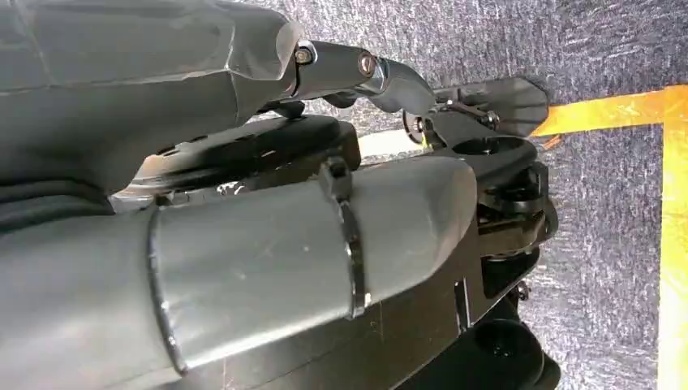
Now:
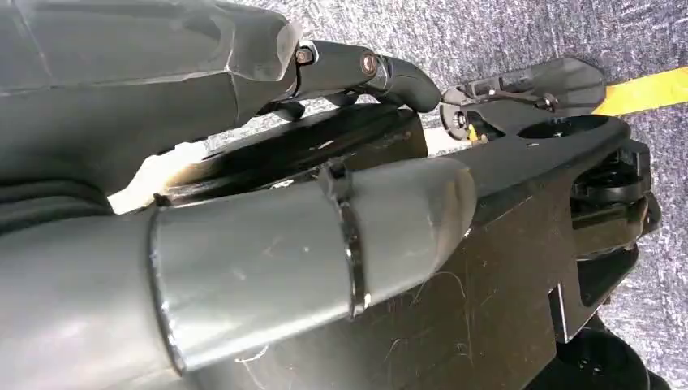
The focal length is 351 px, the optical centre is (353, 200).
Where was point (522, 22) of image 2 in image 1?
[481, 39]
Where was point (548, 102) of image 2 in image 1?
[491, 119]
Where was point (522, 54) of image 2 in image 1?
[480, 69]
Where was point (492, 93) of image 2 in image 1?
[449, 102]
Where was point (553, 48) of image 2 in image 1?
[507, 67]
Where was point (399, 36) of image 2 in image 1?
[370, 39]
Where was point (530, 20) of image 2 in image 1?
[488, 39]
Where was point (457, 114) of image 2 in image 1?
[417, 120]
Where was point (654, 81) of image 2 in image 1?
[587, 107]
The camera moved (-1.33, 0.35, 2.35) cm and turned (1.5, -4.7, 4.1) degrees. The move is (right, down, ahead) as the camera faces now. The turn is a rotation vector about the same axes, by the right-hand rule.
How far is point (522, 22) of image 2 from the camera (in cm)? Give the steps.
In image 1: (481, 39)
Lens distortion: small
Corrected for the turn = (481, 39) rotated by (-1.5, 4.7, -4.1) degrees = (501, 35)
Disparity in x = 501 - 522 = -21 px
Pixels from centre = 501 - 353 = 148 px
Depth = (focal length · move right - pixels from centre · move ahead) / disparity = (351 · (-1.33) - 148 · 2.35) / (-21) = (-466.83 - 347.8) / (-21) = -814.63 / (-21) = 38.8 cm
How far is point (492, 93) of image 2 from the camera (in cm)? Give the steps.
In image 1: (449, 102)
Lens distortion: small
Corrected for the turn = (449, 102) rotated by (-1.5, 4.7, -4.1) degrees = (473, 102)
Disparity in x = 473 - 492 = -19 px
Pixels from centre = 473 - 353 = 120 px
Depth = (focal length · move right - pixels from centre · move ahead) / disparity = (351 · (-1.33) - 120 · 2.35) / (-19) = (-466.83 - 282) / (-19) = -748.83 / (-19) = 39.4 cm
